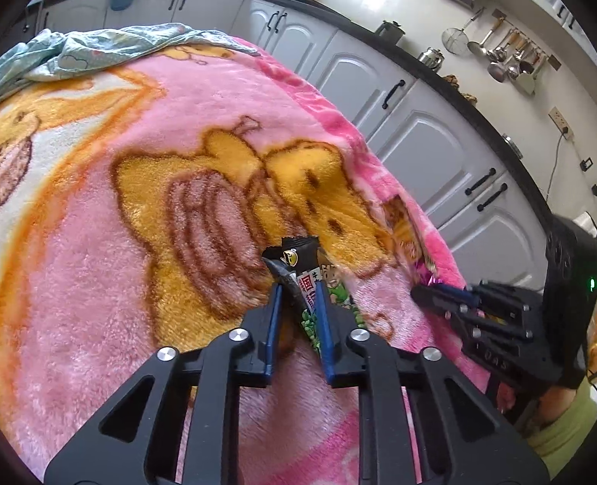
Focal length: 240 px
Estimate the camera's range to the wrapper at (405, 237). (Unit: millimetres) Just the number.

180

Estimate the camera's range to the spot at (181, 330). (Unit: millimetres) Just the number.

95

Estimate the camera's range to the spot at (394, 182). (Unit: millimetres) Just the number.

270

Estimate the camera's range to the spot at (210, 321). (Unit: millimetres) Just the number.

104

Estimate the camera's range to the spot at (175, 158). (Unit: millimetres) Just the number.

142

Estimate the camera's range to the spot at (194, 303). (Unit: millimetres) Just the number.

105

